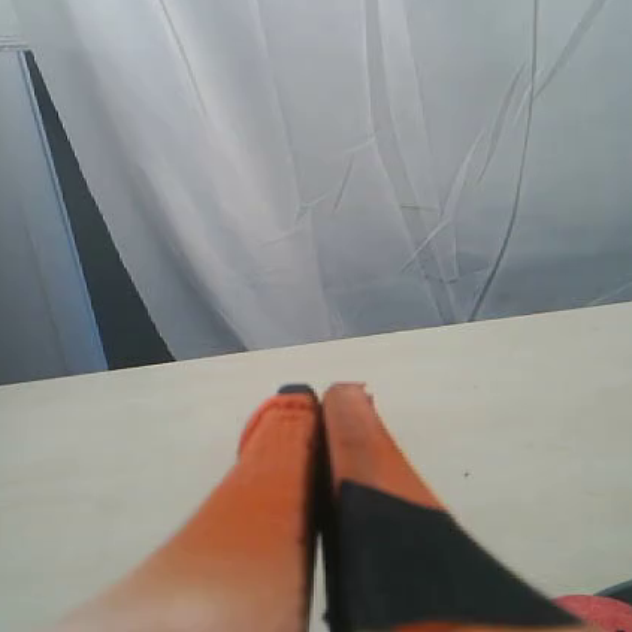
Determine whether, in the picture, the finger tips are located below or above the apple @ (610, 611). above
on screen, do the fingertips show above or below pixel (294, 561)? above
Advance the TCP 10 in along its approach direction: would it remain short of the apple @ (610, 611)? nope
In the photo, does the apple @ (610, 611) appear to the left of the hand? nope
